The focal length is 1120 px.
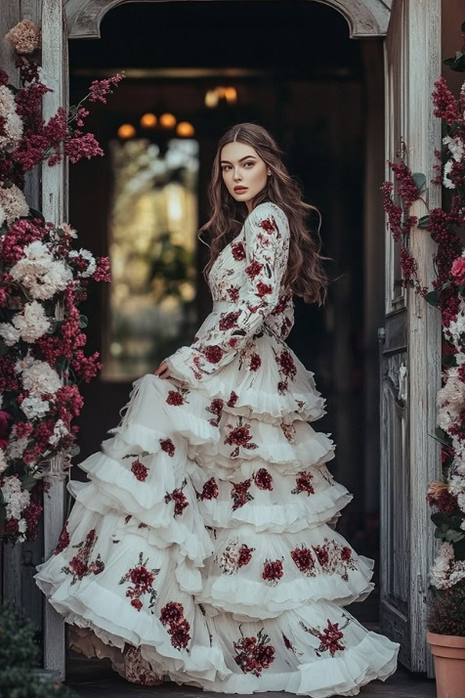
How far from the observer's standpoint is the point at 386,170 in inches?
207

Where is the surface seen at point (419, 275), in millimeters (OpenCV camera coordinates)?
(761, -300, 4560)

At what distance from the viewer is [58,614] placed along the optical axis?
172 inches

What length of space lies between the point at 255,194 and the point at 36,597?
1973mm

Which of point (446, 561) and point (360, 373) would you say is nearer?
point (446, 561)

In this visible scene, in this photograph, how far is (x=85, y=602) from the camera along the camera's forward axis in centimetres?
406

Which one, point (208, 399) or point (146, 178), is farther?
point (146, 178)

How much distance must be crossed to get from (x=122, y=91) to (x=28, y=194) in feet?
17.8

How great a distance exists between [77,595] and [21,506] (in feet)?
1.31

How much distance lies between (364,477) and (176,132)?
3.71 m

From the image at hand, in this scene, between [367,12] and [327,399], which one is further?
[327,399]

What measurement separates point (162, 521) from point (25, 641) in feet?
3.45

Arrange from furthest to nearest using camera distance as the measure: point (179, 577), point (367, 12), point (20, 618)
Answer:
point (367, 12), point (179, 577), point (20, 618)

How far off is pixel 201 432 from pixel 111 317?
6.23 meters

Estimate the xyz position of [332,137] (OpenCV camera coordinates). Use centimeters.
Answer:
(83, -176, 931)

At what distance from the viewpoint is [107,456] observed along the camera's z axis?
14.1 feet

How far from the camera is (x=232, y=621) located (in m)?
4.44

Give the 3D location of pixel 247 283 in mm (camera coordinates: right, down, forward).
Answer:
(62, -268, 4562)

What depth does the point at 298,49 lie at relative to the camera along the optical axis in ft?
29.9

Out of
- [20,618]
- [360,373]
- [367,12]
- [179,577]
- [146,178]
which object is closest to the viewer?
[20,618]

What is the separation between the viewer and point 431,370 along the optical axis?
180 inches

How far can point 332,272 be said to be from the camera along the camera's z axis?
8.85 metres

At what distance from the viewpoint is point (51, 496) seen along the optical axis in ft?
14.6
